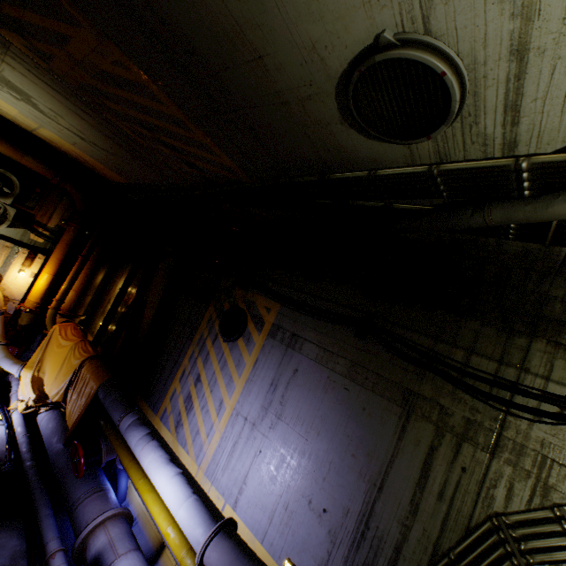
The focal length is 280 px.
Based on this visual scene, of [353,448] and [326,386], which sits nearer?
[353,448]

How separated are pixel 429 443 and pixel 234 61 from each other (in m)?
4.89

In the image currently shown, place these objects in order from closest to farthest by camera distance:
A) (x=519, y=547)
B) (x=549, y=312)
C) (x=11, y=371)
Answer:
(x=519, y=547), (x=549, y=312), (x=11, y=371)

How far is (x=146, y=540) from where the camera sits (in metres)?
5.66

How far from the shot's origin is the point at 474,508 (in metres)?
3.35

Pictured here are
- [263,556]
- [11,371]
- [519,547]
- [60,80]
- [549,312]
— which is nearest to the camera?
[519,547]

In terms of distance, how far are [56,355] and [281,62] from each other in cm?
938

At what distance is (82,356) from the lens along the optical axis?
737 cm

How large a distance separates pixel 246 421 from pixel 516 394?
14.0ft

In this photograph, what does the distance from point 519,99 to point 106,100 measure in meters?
4.93

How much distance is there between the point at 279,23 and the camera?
194 centimetres

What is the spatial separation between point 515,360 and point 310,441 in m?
3.16

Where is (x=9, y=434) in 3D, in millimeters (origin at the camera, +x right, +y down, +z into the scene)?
(-6623, 3670, 6848)

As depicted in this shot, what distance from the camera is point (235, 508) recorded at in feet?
16.3

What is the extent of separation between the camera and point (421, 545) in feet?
11.4

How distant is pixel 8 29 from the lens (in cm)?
348

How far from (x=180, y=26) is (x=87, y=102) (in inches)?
126

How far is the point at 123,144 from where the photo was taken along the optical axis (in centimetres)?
561

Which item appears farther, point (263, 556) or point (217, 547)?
point (263, 556)

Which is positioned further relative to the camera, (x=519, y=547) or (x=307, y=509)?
(x=307, y=509)

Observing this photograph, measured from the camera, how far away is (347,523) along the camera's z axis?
3986 millimetres

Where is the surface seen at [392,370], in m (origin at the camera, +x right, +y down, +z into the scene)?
(1.68, 1.35, 4.36)

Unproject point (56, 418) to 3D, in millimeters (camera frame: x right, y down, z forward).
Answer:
(-5733, 3431, 7152)
